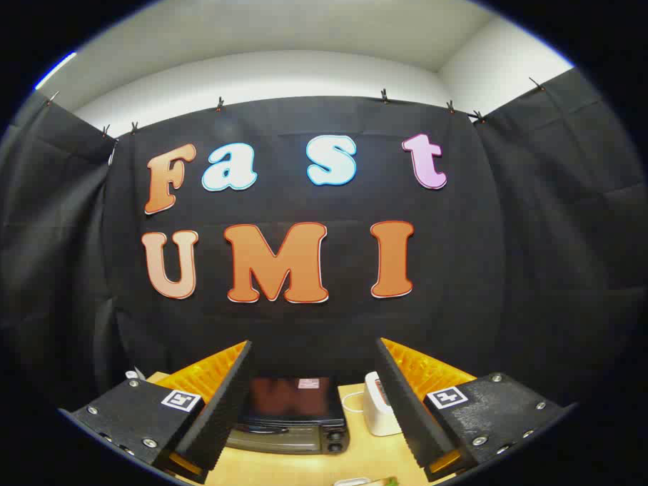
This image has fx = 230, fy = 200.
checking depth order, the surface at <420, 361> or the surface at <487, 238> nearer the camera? The surface at <420, 361>.
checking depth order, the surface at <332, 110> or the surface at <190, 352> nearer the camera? The surface at <190, 352>.
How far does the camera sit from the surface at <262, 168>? 31.8 in.
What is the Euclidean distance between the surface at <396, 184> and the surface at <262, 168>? 19.6 in.
